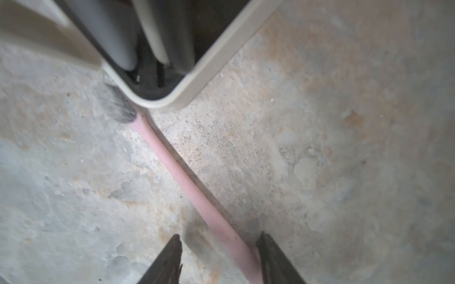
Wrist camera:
Give the fingertip-relative position of the toothbrush holder @ (209, 73), gripper frame. [centimeters]
0.6 centimetres left, then 8.4 centimetres up, then 2.2 centimetres forward.
